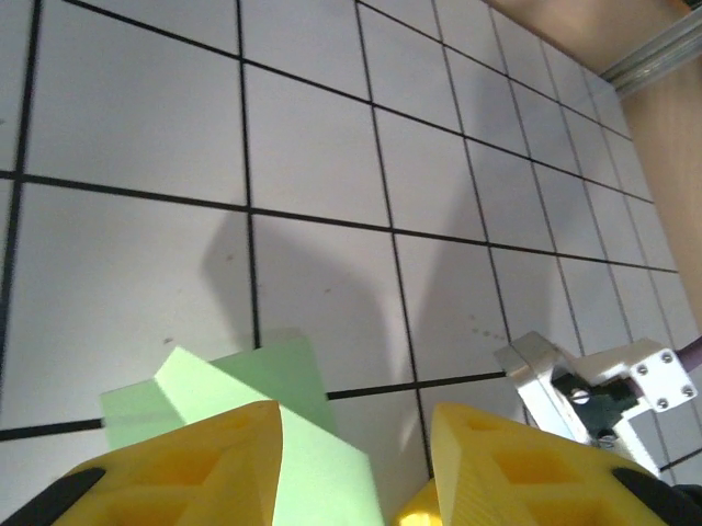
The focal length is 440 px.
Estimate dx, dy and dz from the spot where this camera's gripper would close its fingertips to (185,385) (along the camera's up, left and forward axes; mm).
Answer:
(-16, 69, 86)

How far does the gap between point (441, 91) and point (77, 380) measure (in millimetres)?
340

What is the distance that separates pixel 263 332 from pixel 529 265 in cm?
25.1

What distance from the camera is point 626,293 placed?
1.517 ft

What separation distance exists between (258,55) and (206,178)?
9.9cm

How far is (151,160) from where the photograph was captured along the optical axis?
0.210 metres

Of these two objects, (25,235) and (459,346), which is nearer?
(25,235)

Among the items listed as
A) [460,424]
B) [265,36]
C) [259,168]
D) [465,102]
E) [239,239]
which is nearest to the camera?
[460,424]

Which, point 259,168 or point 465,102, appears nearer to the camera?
point 259,168

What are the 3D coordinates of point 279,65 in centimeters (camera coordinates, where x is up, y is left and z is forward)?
(12.8, 4.5, 27.6)

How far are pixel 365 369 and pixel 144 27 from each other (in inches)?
8.70

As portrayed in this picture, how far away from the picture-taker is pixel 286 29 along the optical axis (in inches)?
11.41

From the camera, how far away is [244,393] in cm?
18.9

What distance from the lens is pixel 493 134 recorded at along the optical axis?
40.2cm

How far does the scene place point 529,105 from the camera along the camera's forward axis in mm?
465

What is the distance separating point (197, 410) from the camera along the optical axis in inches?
7.07

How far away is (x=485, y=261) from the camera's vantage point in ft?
1.102

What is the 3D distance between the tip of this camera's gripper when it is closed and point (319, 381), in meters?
0.134

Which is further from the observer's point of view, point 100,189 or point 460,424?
point 100,189

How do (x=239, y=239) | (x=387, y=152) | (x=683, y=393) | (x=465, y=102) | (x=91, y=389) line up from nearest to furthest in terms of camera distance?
1. (x=683, y=393)
2. (x=91, y=389)
3. (x=239, y=239)
4. (x=387, y=152)
5. (x=465, y=102)

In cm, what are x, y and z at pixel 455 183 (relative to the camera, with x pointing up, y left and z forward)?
(6.5, -8.5, 34.4)

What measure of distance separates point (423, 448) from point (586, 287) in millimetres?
262

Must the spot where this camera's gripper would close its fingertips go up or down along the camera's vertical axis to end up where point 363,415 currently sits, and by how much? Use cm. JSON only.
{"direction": "down", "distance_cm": 4.7}

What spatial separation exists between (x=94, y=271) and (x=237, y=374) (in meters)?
0.075

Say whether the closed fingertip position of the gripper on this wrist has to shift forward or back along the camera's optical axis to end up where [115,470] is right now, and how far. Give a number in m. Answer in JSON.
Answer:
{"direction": "back", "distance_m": 0.030}

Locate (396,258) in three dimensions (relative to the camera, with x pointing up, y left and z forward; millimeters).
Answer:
(5, -31, 283)

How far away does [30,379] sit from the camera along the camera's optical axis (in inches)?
6.21
